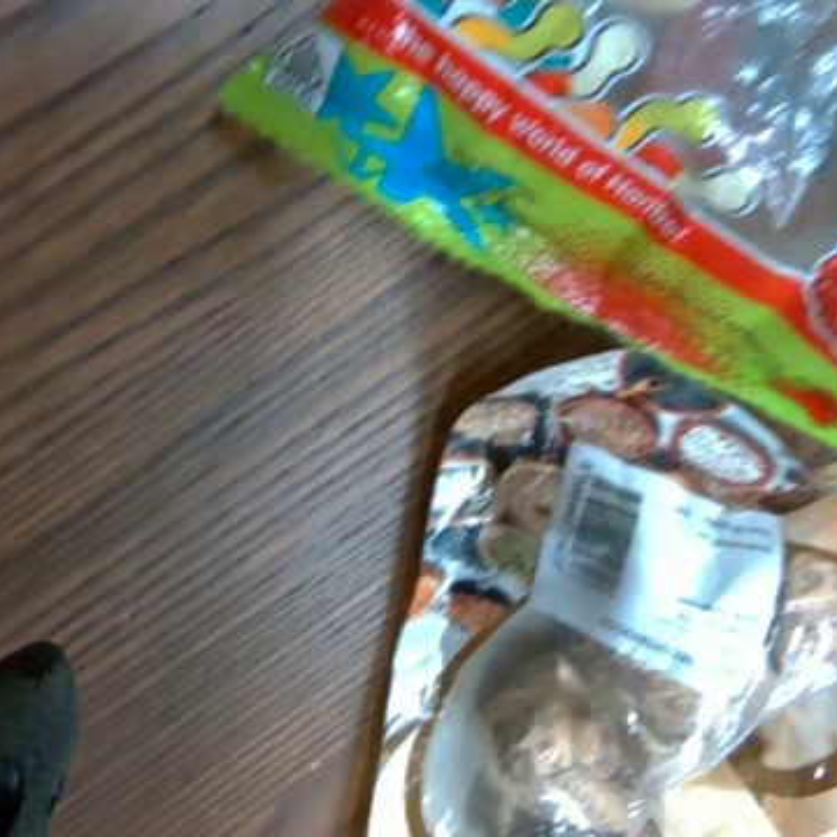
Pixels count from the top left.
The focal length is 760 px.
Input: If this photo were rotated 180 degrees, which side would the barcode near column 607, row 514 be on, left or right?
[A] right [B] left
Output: [B]
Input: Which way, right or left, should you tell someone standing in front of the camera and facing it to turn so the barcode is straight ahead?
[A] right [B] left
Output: [B]
